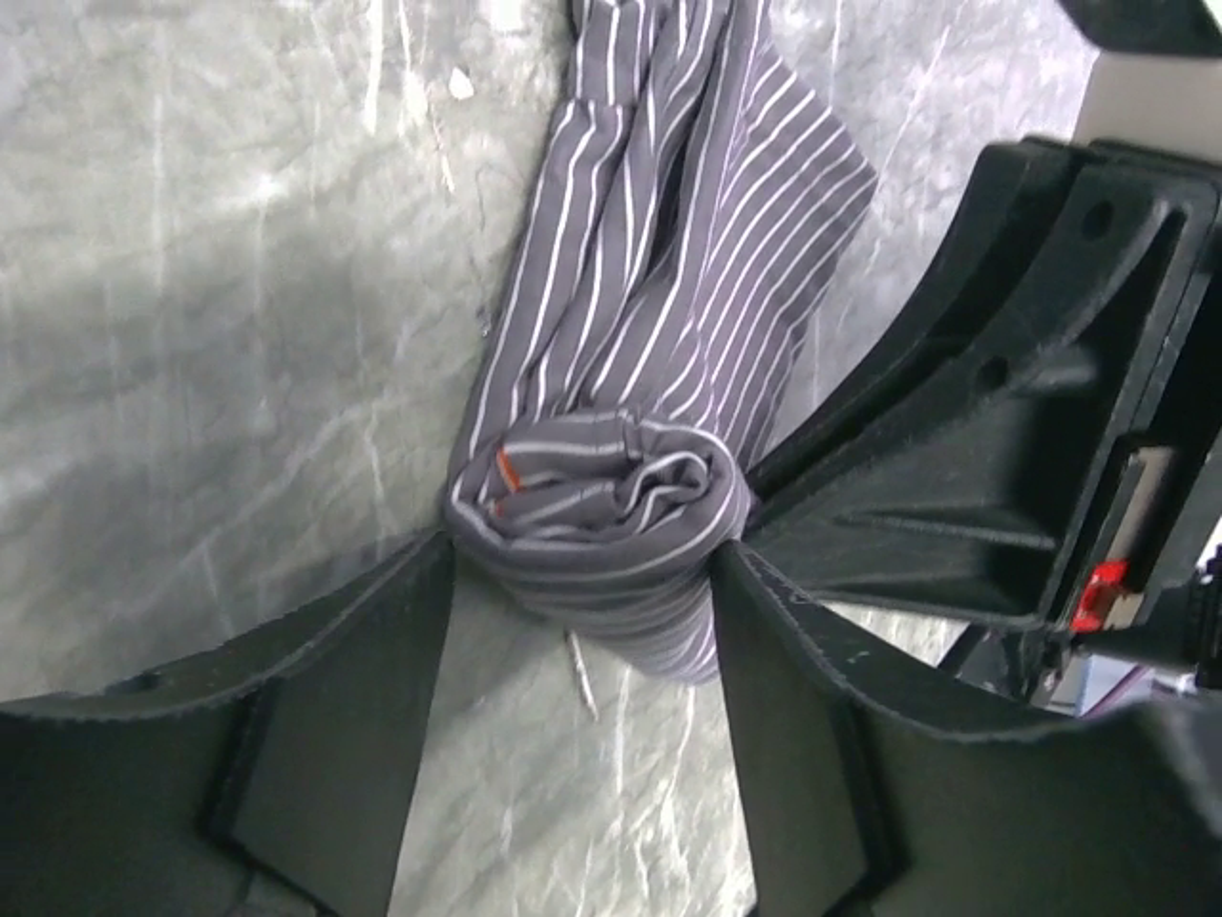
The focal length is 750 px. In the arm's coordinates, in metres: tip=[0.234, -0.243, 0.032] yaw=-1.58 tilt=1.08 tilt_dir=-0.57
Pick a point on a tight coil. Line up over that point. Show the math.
Tight coil: pixel (596, 501)
Where the gripper would land: (578, 552)
Error right in the image ~ 0.003 m
Error up in the image ~ 0.010 m
Image right, in the arm's axes = (cos(yaw), sin(yaw)) = (cos(-1.58), sin(-1.58)) = (-0.009, -1.000)
Image up, in the arm's axes = (-sin(yaw), cos(yaw)) = (1.000, -0.009)
Move = error right * image right + error up * image up = 0.003 * (-0.009, -1.000) + 0.010 * (1.000, -0.009) = (0.010, -0.003) m
Target = tip + move = (0.234, -0.243) + (0.010, -0.003) = (0.244, -0.246) m
Length of the move = sqrt(0.010**2 + (-0.003)**2) = 0.010 m
Already lined up (within 0.02 m)? 0.010 < 0.02, so yes
